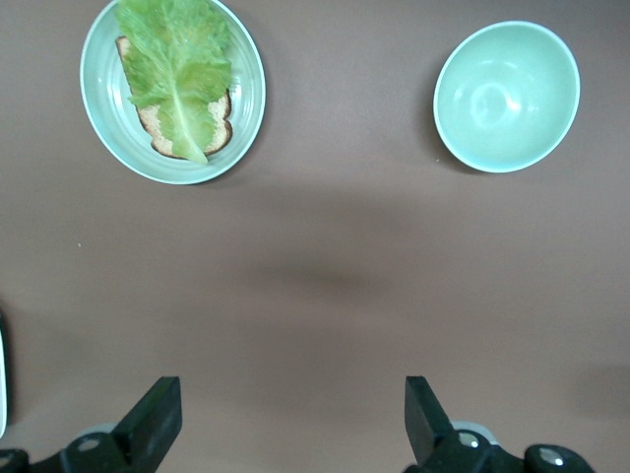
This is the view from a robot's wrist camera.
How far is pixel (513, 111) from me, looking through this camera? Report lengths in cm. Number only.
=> 39.2
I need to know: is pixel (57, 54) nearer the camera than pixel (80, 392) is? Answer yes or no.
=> Yes
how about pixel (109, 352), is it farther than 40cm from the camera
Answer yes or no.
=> Yes
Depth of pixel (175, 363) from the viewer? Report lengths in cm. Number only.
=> 51.3
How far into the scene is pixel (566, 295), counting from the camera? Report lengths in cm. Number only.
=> 45.7
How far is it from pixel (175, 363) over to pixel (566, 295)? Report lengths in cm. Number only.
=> 50.5
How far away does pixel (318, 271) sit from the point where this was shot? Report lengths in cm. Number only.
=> 46.8
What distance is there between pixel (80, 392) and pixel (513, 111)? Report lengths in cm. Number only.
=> 65.6
